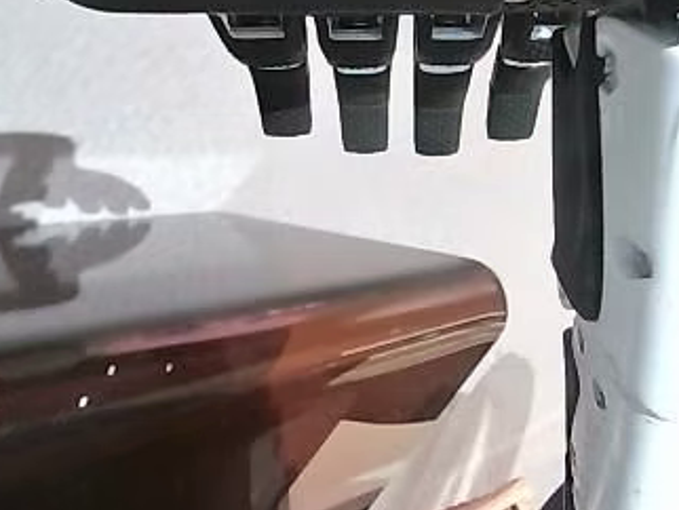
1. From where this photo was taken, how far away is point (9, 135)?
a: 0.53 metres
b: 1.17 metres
a
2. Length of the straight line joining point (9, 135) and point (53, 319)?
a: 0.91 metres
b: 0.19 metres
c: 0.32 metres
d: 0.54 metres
c
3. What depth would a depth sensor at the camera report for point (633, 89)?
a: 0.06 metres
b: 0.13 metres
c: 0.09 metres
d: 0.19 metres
a
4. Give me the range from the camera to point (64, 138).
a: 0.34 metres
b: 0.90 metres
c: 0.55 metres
c
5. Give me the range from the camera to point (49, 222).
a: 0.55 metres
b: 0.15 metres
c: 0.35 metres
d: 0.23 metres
a
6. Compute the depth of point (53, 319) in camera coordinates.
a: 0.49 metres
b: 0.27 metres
b
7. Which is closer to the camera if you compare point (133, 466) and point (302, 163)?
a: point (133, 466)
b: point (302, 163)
a
